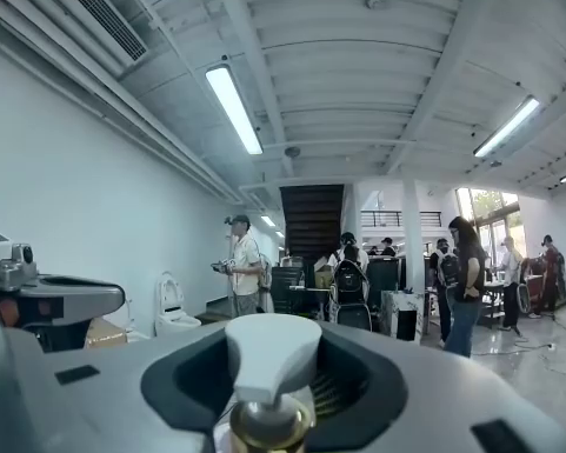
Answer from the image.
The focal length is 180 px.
* **the spot at pixel <346, 195> distance to camera:** 12.0 feet.
* **the spot at pixel <184, 314> depth:** 7.3 feet.
* **the spot at pixel <175, 147> or the spot at pixel <293, 215> in front:** The spot at pixel <175, 147>.
* **the spot at pixel <131, 245> distance from viewpoint:** 5.8 feet.
* **farther item, the spot at pixel <367, 133> vs the spot at pixel <206, 271>:** The spot at pixel <206, 271>.
